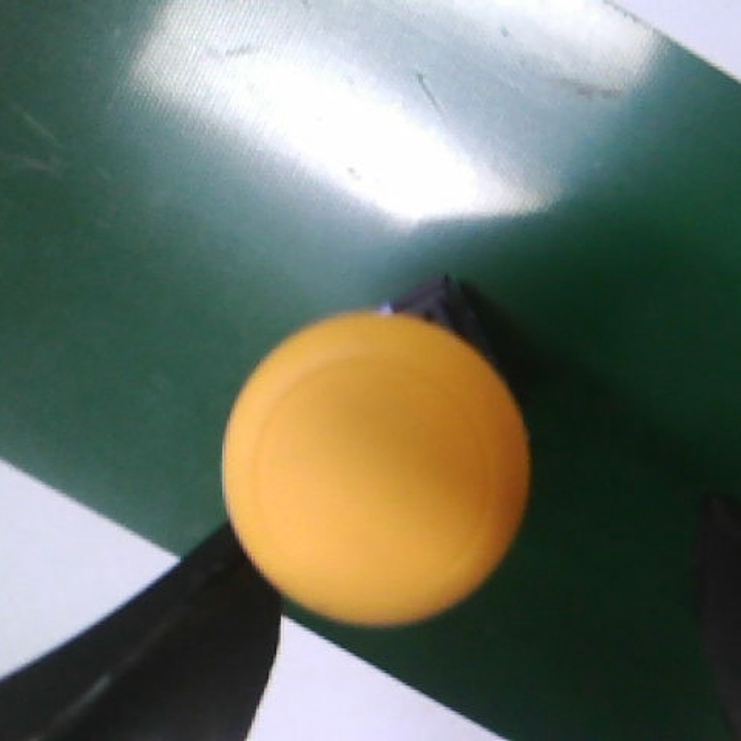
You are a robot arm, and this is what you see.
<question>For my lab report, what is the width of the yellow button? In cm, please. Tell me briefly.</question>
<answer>The yellow button: about 3 cm.</answer>
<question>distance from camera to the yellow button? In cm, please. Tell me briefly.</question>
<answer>Close to 8 cm.</answer>
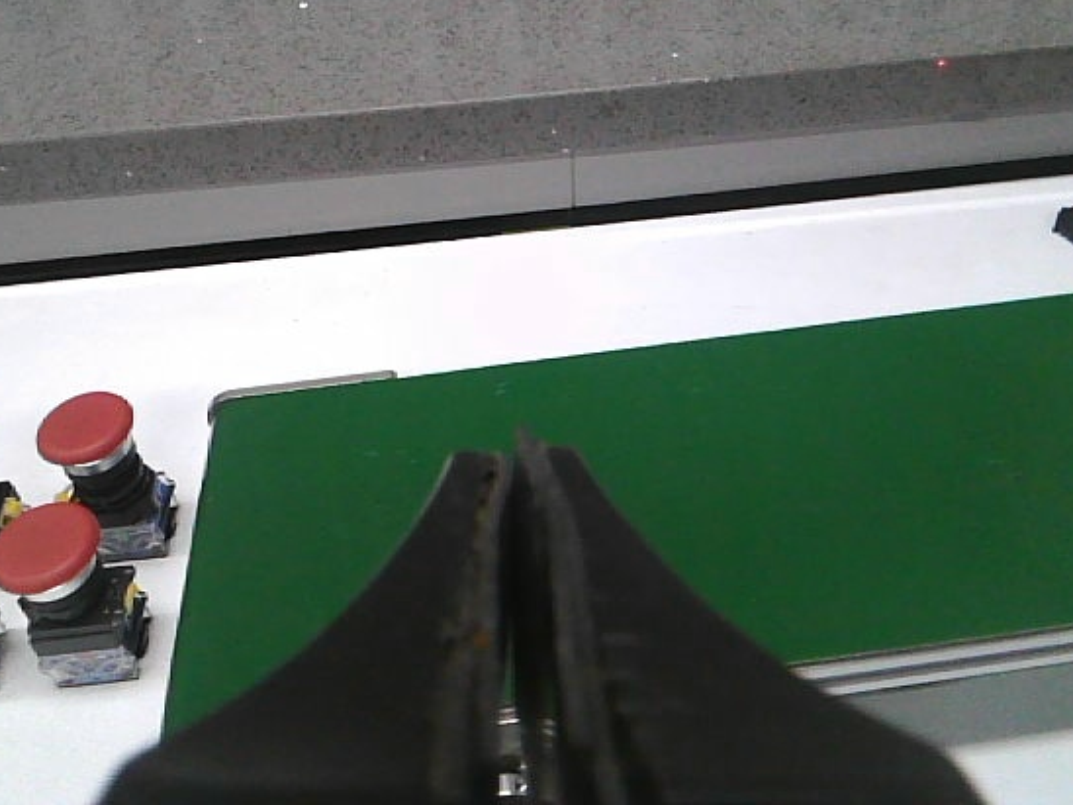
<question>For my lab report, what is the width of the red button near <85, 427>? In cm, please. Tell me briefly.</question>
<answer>The red button near <85, 427>: about 4 cm.</answer>
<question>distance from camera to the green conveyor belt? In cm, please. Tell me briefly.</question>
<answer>Close to 35 cm.</answer>
